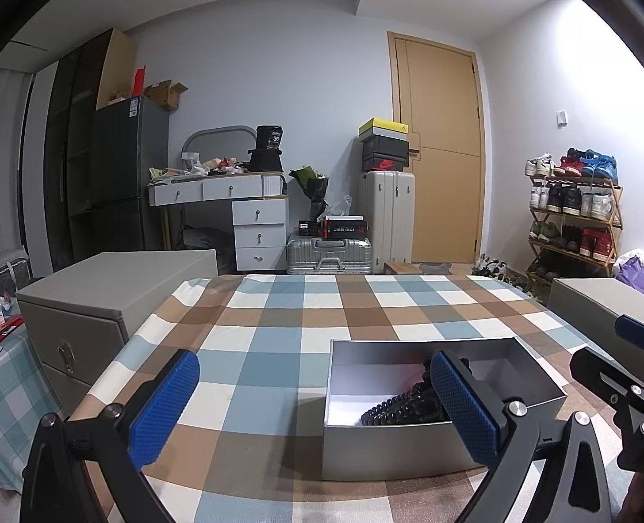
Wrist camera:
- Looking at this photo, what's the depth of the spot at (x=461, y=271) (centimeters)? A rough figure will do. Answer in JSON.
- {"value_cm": 205}
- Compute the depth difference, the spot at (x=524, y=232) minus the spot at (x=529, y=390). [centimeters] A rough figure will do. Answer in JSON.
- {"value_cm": 157}
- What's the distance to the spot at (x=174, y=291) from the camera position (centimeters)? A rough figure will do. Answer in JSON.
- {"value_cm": 43}
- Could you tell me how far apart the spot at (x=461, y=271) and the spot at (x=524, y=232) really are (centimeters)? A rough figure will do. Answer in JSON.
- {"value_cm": 65}
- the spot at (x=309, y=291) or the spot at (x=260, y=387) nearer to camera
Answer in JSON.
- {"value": "spot at (x=260, y=387)"}
